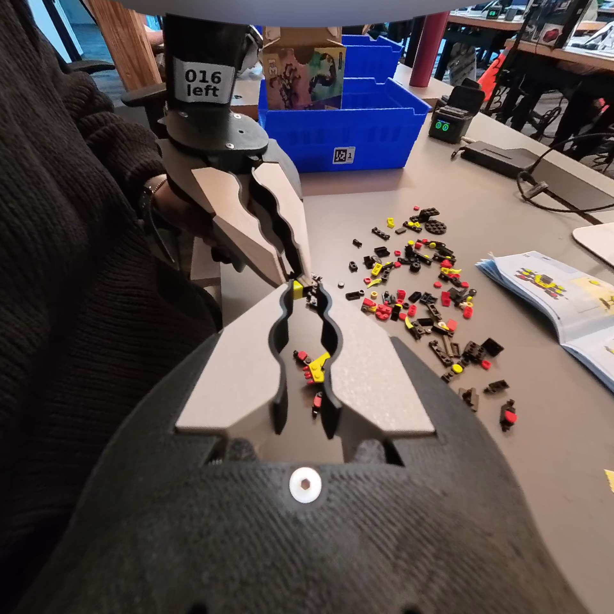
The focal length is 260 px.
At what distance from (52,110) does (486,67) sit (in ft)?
20.96

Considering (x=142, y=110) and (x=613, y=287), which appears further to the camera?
(x=142, y=110)

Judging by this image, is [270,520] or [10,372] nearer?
[270,520]

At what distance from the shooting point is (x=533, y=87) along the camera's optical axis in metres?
1.75

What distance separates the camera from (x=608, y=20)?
1683mm

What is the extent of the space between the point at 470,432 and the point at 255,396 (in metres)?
0.06

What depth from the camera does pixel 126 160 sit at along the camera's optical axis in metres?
0.25

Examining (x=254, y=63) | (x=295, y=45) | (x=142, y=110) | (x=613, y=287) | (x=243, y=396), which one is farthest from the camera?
(x=142, y=110)

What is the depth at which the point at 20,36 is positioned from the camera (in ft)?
0.50

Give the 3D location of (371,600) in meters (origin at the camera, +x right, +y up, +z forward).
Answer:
(0.009, -0.043, 0.038)

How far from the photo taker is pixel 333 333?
0.10 m

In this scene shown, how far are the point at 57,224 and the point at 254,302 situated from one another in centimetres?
17.9

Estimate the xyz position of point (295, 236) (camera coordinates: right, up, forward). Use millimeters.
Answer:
(-7, 45, 165)

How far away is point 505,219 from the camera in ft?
1.37

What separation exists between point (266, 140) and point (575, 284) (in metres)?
0.37

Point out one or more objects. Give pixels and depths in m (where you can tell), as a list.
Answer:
- printed cardboard box (304,76): 0.453 m
- blue bin (345,133): 0.448 m
- open instruction booklet (564,299): 0.284 m
- yellow brick (298,289)

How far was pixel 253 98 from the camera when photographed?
2.252 ft

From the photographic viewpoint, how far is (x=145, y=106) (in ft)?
2.75
